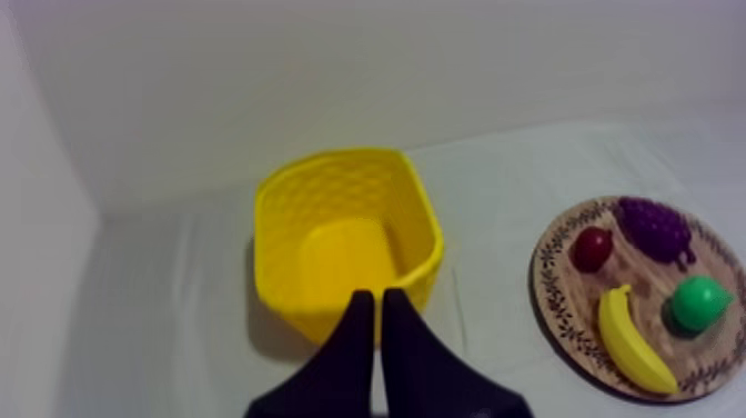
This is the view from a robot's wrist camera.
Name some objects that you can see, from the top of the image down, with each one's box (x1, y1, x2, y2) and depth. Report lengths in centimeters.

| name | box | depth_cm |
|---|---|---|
| yellow plastic basket | [254, 149, 444, 344] | 60.6 |
| round wooden plate | [531, 197, 746, 402] | 46.6 |
| purple toy grapes | [616, 197, 696, 263] | 47.1 |
| red toy fruit | [572, 227, 614, 272] | 47.7 |
| green toy fruit | [672, 276, 733, 332] | 37.4 |
| yellow toy banana | [599, 285, 678, 395] | 36.3 |

